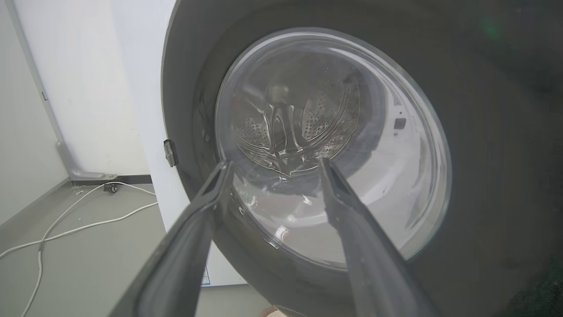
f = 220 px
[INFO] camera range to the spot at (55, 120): 92.0 cm
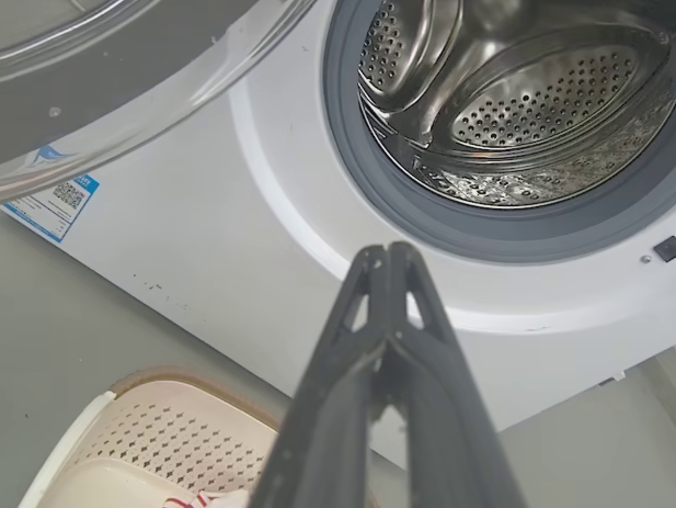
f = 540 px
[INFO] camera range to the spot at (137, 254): 60.4 cm
